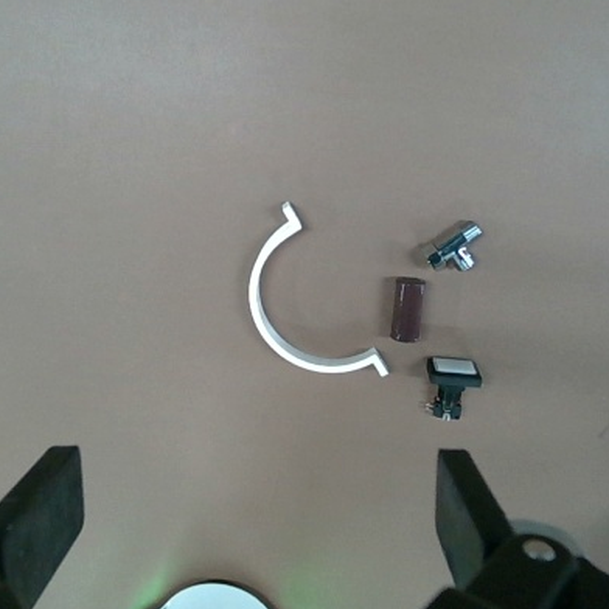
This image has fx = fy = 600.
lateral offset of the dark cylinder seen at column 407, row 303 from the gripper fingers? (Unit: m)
right: 0.118
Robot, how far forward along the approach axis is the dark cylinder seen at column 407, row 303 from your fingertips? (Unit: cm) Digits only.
42.7
